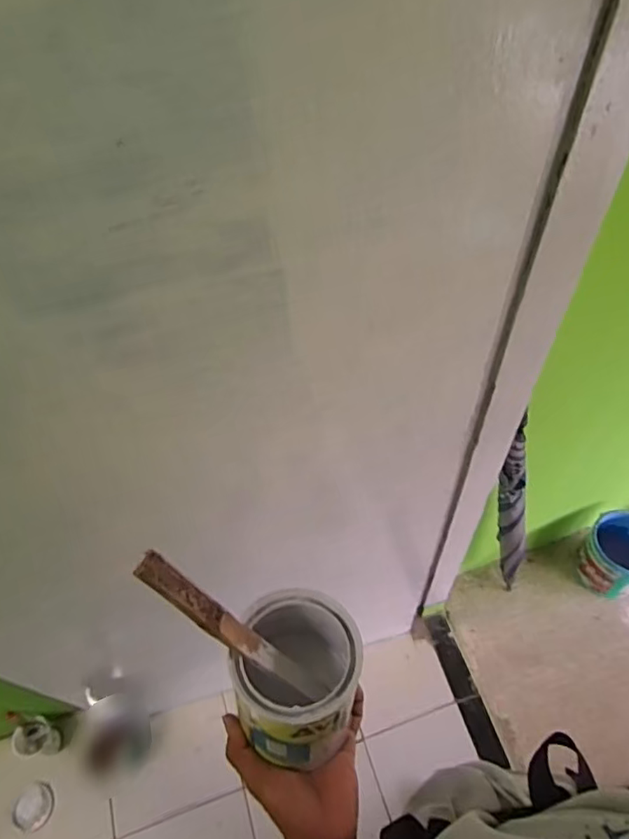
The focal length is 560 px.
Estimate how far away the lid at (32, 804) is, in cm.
141.9
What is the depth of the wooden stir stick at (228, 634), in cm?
44.2
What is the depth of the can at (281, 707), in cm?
47.1
